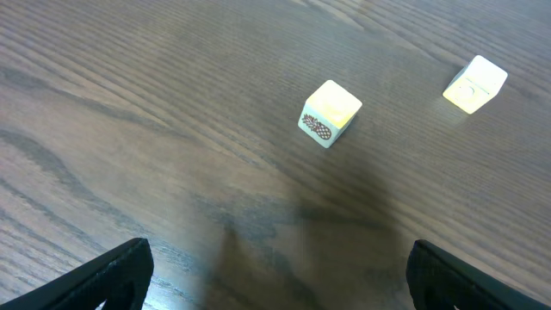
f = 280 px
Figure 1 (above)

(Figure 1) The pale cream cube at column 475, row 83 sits 219 mm from the camera.
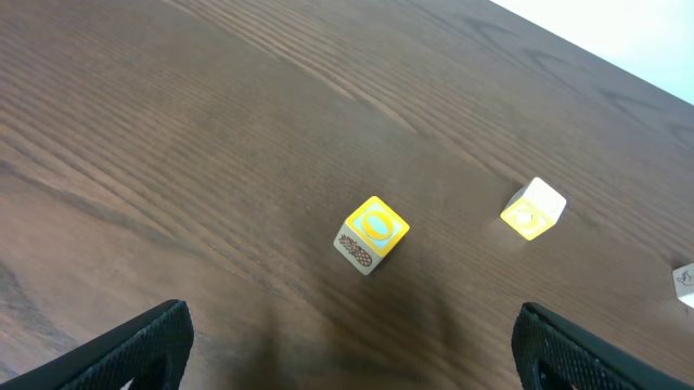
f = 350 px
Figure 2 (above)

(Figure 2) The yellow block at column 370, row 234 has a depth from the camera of 196 mm.
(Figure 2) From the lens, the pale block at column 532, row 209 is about 251 mm away.
